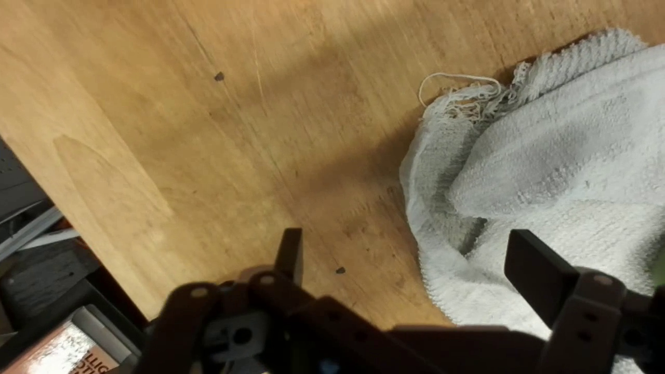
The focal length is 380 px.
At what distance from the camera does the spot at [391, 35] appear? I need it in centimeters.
Approximately 23.2 centimeters.
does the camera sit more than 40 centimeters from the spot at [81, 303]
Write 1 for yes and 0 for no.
1
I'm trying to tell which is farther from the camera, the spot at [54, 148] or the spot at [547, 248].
The spot at [54, 148] sits farther back.
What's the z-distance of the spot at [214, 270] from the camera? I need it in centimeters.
Somewhere near 28.1 centimeters.
